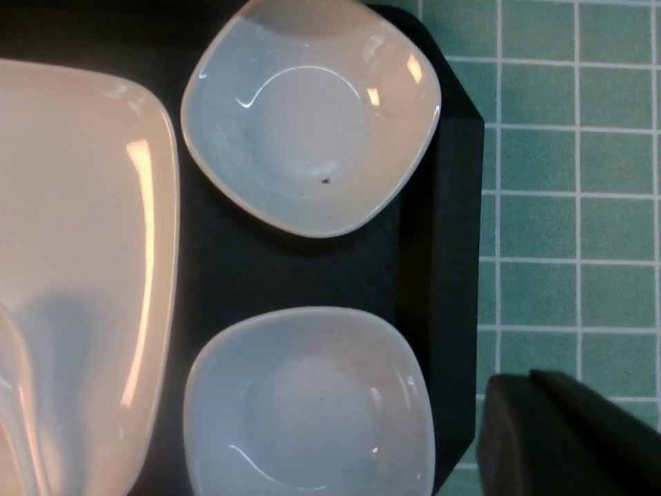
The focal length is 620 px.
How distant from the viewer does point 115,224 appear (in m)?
0.340

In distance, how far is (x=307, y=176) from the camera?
0.359 metres

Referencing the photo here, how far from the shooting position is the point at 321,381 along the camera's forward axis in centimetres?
34.1

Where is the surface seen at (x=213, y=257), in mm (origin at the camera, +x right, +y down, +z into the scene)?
(-66, 5, 347)

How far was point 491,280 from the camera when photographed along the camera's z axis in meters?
0.369

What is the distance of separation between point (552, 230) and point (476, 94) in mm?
92

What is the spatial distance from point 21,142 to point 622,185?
0.346 meters

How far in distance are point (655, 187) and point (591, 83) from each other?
73mm

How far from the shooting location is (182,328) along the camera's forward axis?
0.341 meters

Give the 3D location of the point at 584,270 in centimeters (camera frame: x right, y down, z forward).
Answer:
(14.9, 1.3, 37.6)

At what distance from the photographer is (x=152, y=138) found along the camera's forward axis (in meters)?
0.345

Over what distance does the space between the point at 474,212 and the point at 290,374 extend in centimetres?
13.2

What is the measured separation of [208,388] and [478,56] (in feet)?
0.812

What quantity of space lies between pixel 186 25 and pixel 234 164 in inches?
3.38

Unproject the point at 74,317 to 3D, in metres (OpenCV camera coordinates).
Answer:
(-0.138, 0.038, 0.331)

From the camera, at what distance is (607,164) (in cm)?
38.3

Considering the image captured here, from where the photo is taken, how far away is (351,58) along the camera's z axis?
359 millimetres

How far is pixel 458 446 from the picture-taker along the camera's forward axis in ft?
1.067
